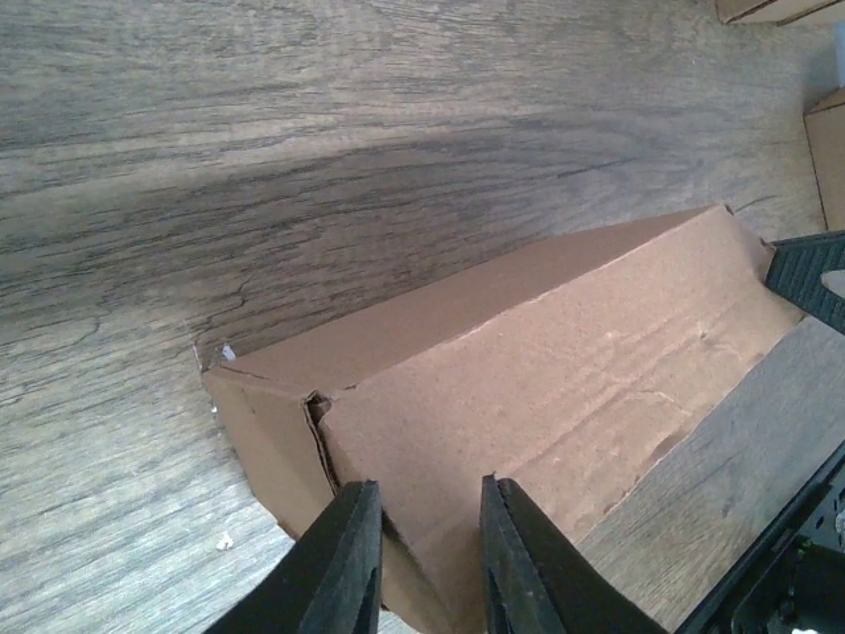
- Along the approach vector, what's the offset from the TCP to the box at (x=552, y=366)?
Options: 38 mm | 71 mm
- 38 mm
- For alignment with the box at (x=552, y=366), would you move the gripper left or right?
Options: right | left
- right
